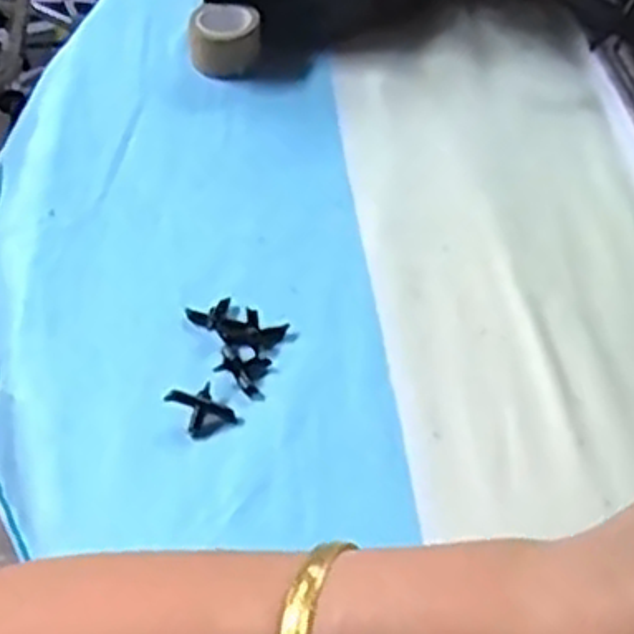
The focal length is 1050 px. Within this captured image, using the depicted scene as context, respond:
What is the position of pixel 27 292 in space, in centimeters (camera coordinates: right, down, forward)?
(-12.6, -1.1, 44.9)

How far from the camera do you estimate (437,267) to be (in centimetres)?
45.4

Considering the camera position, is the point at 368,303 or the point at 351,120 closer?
the point at 368,303

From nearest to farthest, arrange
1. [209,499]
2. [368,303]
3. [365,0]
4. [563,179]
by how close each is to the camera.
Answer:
[209,499] < [368,303] < [563,179] < [365,0]

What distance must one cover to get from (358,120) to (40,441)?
23.5 cm

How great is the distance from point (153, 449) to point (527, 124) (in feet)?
0.841

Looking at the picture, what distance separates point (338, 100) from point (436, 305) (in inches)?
6.08

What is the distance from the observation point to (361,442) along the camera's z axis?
391 mm

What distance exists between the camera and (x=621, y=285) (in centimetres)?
44.5

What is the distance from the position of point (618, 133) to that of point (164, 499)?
293 mm

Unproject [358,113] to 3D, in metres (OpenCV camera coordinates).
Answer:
(0.021, -0.104, 0.535)

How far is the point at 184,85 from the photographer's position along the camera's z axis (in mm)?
551

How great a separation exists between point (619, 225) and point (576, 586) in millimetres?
274

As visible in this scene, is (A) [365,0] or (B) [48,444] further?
(A) [365,0]

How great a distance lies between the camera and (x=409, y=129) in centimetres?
52.2

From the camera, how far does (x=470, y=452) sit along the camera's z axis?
390 millimetres

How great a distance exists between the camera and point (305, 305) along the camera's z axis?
0.442m

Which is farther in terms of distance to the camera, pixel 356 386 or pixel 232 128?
pixel 232 128

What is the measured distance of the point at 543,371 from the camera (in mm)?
419

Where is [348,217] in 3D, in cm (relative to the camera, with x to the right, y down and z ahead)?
(1.4, -4.6, 48.3)

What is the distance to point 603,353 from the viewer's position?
0.423 m

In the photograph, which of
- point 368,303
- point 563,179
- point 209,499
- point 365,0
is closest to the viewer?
point 209,499

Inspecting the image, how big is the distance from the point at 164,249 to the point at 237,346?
7.0 centimetres
